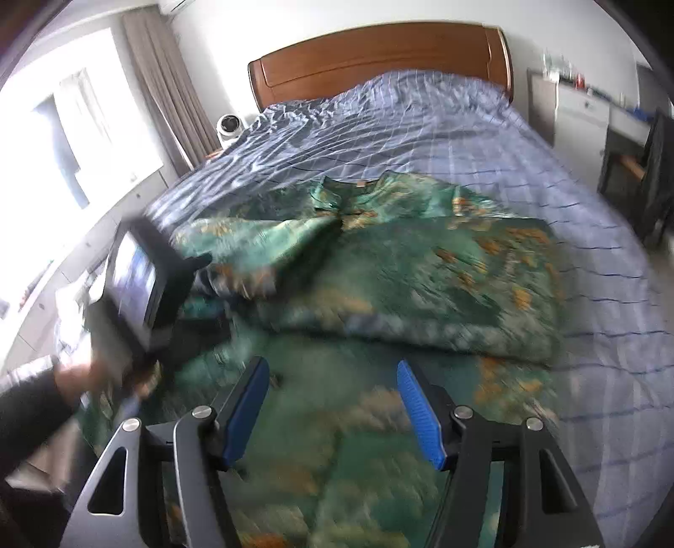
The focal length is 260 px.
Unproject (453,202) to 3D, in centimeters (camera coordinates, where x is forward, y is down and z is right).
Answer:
(34.0, -13.1, 18.2)

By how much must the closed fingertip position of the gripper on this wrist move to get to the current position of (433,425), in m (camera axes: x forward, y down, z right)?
(-0.059, 0.007, 0.032)

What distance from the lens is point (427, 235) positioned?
0.281 metres

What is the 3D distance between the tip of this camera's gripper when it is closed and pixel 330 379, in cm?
9.2

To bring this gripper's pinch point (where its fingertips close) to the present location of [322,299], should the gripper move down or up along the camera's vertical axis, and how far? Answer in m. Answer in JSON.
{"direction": "up", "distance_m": 0.028}

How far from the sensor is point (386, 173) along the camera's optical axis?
0.457 metres

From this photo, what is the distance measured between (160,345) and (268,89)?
6.948 ft

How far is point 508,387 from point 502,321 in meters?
0.057

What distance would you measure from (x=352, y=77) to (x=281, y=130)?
69.0cm

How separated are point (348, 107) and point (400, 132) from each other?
670mm

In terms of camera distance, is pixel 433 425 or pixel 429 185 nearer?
pixel 433 425

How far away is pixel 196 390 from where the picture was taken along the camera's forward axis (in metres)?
0.233

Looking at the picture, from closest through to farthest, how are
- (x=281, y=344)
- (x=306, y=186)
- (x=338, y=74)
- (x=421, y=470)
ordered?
(x=421, y=470), (x=281, y=344), (x=306, y=186), (x=338, y=74)

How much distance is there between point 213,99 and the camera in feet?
5.816

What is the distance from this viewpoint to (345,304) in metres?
0.245

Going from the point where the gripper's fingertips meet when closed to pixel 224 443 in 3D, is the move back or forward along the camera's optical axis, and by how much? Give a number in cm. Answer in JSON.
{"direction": "back", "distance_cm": 6.6}

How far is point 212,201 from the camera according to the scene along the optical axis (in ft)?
1.971

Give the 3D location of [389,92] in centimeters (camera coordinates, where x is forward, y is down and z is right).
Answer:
(106.4, -105.5, 31.2)

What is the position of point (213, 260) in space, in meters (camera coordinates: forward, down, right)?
(0.341, -0.043, -0.165)

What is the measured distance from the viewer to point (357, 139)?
30.11 inches

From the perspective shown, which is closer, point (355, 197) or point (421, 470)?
point (421, 470)

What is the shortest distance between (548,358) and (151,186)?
2.527 metres

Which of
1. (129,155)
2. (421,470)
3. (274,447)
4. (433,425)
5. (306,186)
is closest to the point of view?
(433,425)

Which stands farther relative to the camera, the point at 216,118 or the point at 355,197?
the point at 216,118

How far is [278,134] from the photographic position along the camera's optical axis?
3.766 ft

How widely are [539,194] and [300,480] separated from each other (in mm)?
567

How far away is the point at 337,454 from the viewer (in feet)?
0.544
